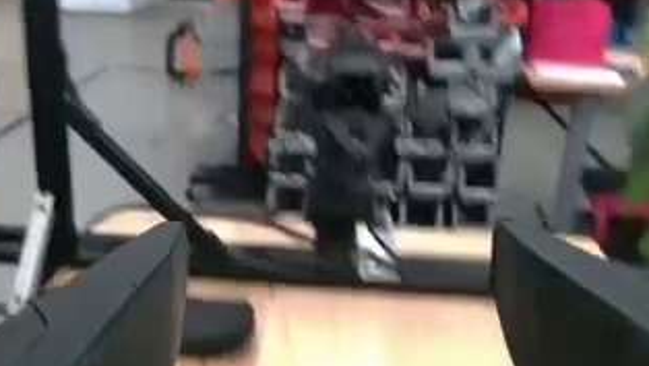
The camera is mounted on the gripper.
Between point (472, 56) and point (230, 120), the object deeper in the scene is point (230, 120).
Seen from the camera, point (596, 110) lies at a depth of 8.5 ft.
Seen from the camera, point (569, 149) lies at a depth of 8.5 ft.
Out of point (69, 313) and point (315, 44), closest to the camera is point (69, 313).
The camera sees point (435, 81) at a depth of 7.1 ft.
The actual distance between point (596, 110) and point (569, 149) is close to 0.6 ft.
